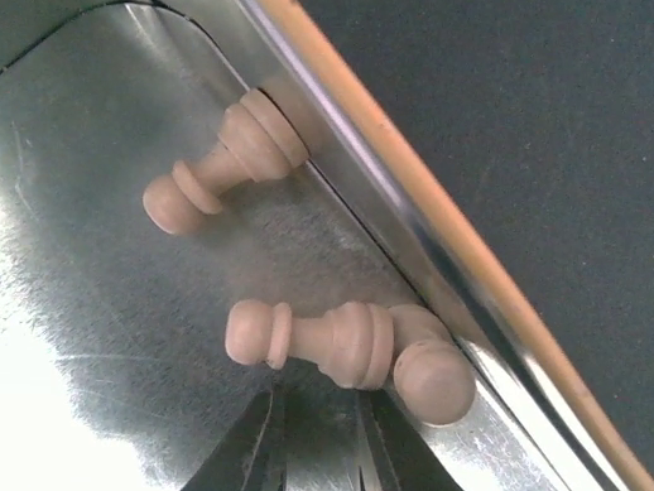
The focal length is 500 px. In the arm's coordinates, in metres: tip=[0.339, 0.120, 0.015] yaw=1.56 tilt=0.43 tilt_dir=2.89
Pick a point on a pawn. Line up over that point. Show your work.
Pawn: at (351, 342)
Where the gripper would land: (320, 413)
Error right in the picture ≈ 0.004 m
Error up in the picture ≈ 0.018 m
Picture right, in the arm's axes = (cos(yaw), sin(yaw)) = (cos(1.56), sin(1.56)) = (0.011, 1.000)
Picture up, in the arm's axes = (-sin(yaw), cos(yaw)) = (-1.000, 0.011)
Move = error right * picture right + error up * picture up = 0.004 * (0.011, 1.000) + 0.018 * (-1.000, 0.011) = (-0.018, 0.004) m
New position = tip + move = (0.339, 0.120) + (-0.018, 0.004) = (0.321, 0.124) m
Distance to move = sqrt((-0.018)^2 + 0.004^2) = 0.018 m
Lined up to begin with (within 0.02 m)? 0.018 < 0.02, so yes
